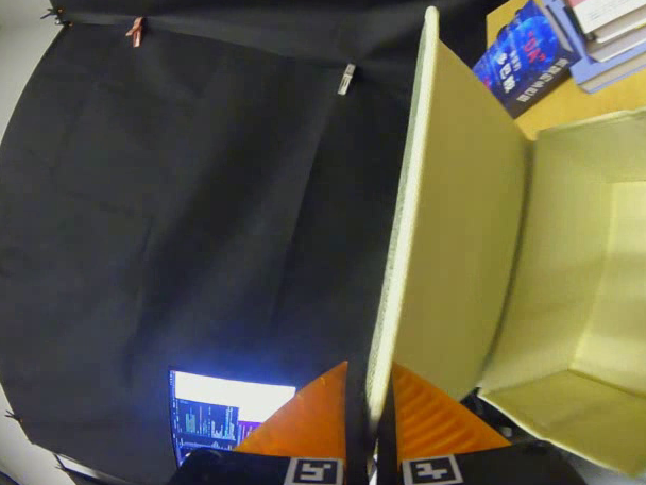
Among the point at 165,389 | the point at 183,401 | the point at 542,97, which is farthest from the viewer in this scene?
the point at 165,389

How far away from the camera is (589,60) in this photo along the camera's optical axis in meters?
0.296

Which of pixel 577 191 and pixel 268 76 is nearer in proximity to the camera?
pixel 577 191

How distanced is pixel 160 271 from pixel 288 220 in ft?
1.282

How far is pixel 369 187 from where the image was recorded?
37.29 inches

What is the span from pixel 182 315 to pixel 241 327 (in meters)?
0.171

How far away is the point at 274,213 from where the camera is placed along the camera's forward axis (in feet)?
3.020

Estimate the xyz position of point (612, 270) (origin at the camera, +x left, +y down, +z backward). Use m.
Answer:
(-0.307, 0.041, -0.279)

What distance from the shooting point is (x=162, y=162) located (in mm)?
874

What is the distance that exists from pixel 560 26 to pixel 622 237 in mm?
369

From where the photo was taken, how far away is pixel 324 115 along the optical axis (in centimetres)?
92.4

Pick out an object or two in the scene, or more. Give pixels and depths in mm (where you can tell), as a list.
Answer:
- lid (443,220)
- box (640,272): 243 mm

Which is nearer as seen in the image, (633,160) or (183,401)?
(633,160)

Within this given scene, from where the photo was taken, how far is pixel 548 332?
0.275m

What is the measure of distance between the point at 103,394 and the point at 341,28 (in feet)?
4.703

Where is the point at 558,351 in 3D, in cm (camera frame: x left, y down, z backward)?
(-23.8, 13.6, -28.6)

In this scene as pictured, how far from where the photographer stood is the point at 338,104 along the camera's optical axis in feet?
3.033

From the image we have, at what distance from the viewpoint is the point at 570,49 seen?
1.016 feet
